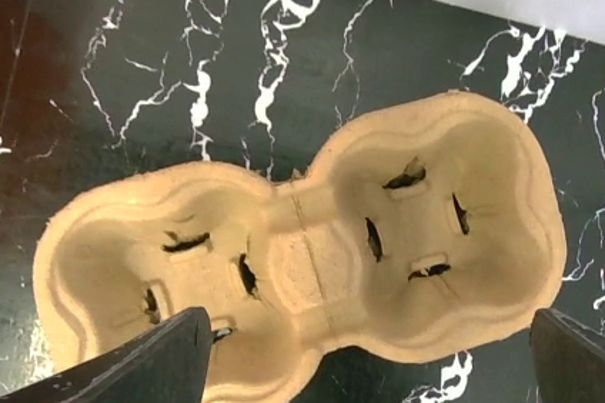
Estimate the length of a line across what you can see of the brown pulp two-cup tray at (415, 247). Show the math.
Actual span ≈ 21.3 cm
Edges: (48, 337), (556, 200)
Span in the image = √((556 - 48)² + (337 - 200)²) = 526 px
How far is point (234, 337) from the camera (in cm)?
26.1
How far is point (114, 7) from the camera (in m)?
0.288
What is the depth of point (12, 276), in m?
0.281
